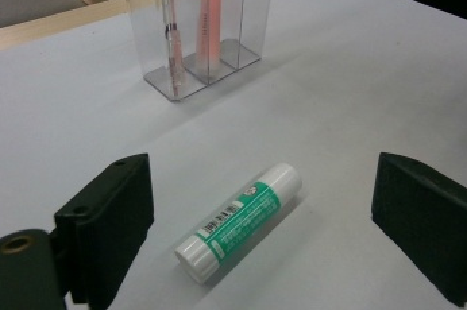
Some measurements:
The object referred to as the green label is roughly 5.4 cm long.
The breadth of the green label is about 2.2 cm.
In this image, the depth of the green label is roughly 18.3 cm.
